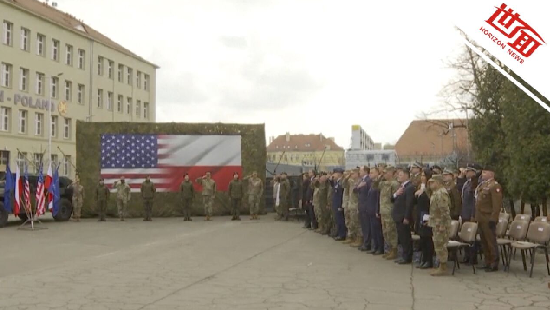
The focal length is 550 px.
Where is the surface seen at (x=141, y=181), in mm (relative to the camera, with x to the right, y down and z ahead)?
(-5373, 1055, 22260)

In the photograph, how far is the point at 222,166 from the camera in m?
22.9

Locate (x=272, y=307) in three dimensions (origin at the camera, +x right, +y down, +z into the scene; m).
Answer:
(-0.03, 1.82, 6.62)

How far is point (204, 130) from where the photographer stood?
75.5 feet

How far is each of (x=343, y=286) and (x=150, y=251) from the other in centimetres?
536

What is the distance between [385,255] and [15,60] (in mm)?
36894

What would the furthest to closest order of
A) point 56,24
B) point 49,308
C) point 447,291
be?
point 56,24 > point 447,291 > point 49,308

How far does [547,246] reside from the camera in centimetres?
945

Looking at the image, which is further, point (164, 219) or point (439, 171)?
point (164, 219)

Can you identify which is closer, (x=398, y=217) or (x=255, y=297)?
(x=255, y=297)

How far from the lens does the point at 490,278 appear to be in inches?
346

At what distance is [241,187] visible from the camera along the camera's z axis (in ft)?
70.9

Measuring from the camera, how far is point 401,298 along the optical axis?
280 inches

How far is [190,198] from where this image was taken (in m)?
21.1

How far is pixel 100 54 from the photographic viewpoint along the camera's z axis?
5157 cm

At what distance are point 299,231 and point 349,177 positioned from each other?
12.4ft

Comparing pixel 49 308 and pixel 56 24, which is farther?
pixel 56 24

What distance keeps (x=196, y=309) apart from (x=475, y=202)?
6120 millimetres

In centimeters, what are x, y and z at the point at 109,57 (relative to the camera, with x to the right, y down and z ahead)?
(-1582, -928, 5297)

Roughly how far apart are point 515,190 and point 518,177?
43cm

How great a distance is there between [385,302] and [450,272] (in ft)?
9.25

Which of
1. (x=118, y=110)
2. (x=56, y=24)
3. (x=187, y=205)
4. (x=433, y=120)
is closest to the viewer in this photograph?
(x=187, y=205)

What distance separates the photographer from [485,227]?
950cm
